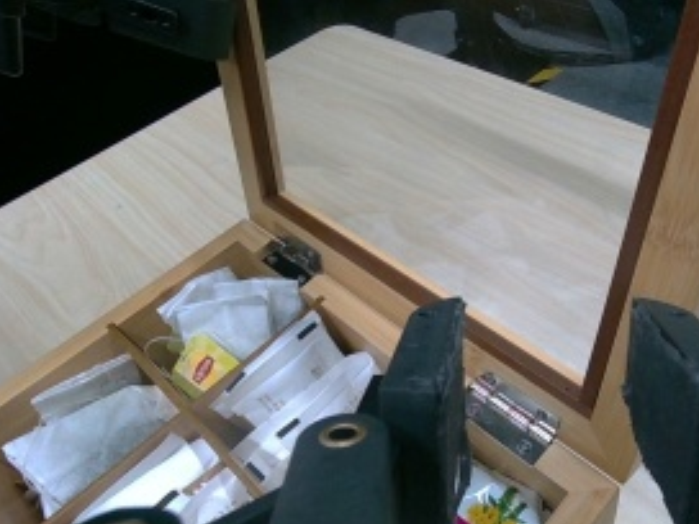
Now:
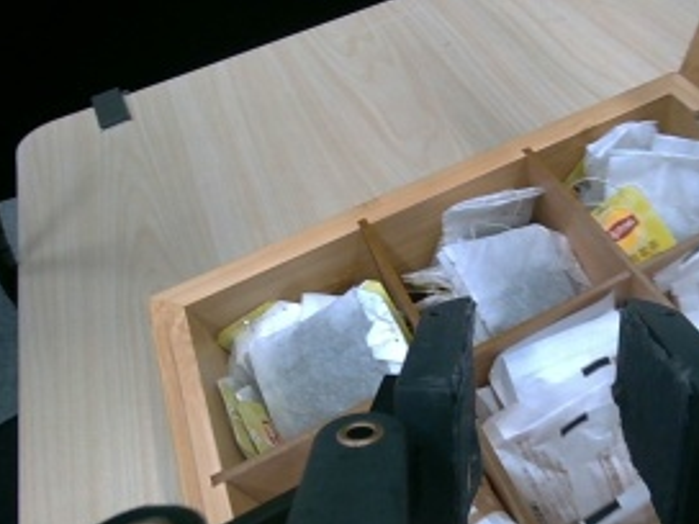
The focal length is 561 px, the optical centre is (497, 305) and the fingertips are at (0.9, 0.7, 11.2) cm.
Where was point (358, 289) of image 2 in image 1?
out of view
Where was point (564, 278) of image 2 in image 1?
[157, 426]
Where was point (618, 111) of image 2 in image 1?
[192, 269]
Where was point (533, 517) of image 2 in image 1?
out of view
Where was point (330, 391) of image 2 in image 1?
out of view
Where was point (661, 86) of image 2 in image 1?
[231, 235]
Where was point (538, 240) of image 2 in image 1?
[126, 401]
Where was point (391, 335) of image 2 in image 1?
out of view
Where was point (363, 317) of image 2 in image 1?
out of view
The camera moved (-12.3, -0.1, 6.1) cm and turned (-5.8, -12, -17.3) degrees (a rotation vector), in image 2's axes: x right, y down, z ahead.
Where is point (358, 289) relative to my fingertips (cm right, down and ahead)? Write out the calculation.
In image 1: out of view, so can't triangulate
Depth: about 18.2 cm
Right of the camera = (x - centre x) * depth / focal length = (358 - 497) * 18.2 / 561 = -4.5 cm
Down from the camera = (y - centre y) * depth / focal length = (289 - 305) * 18.2 / 561 = -0.5 cm
From the fingertips = (right, down, depth) - fingertips = (-4.5, -0.5, 18.2) - (0.9, 0.7, 11.2) = (-5.4, -1.2, 7.0) cm
Would closing now pinch that exact spot? no
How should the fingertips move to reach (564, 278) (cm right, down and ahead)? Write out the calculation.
In image 1: (157, 426)
Lens distortion: small
With the camera's turn undone = (157, 426) rotated by (5.8, 12, 17.3) degrees = (292, 281)
Shift in x = 292 - 564 = -272 px
Pixels from centre = 292 - 497 = -205 px
Depth = (focal length * move right - pixels from centre * move ahead) / shift = (561 * (-12.3) - (-205) * 6.1) / (-272) = (-6900.3 - (-1250.5)) / (-272) = -5649.8 / (-272) = 20.8 cm
Right of the camera = (x - centre x) * depth / focal length = (564 - 497) * 20.8 / 561 = 2.5 cm
Down from the camera = (y - centre y) * depth / focal length = (278 - 305) * 20.8 / 561 = -1.0 cm
From the fingertips = (right, down, depth) - fingertips = (2.5, -1.0, 20.8) - (0.9, 0.7, 11.2) = (1.6, -1.7, 9.6) cm
Would closing now pinch that exact spot? no
